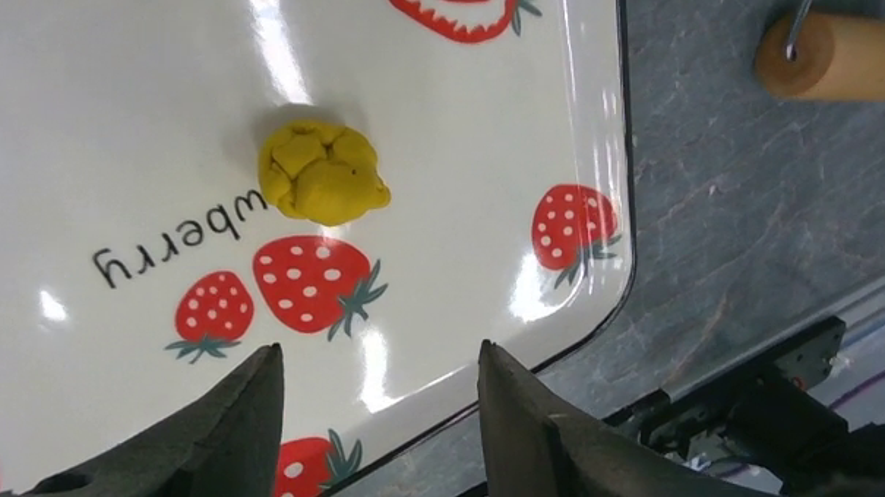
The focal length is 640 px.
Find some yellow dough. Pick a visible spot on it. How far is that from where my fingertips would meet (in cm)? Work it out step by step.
Where the fingertips would meet: at (382, 358), depth ≈ 14.9 cm
Yellow dough: at (322, 183), depth ≈ 21.4 cm
Ahead = object depth - fingertip depth = 21.4 - 14.9 = 6.5 cm
Right of the fingertips ≈ -2.1 cm
Down from the fingertips ≈ -5.1 cm
Distance = sqrt(ahead^2 + right^2 + down^2) = sqrt(6.5^2 + (-2.1)^2 + (-5.1)^2) = 8.5 cm
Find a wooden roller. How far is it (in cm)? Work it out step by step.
Position in the image: (865, 59)
Edges: (845, 100), (853, 17)
Size in pixels = sqrt((853 - 845)^2 + (100 - 17)^2) = 83 px
Real size ≈ 4.1 cm
Depth = focal length * real size / size in pixels = 640 * 4.1 / 83 = 31.6 cm
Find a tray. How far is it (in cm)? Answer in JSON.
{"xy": [32, 262], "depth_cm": 21.9}
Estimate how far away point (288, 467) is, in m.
0.322
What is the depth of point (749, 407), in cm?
46.4
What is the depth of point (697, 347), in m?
0.441
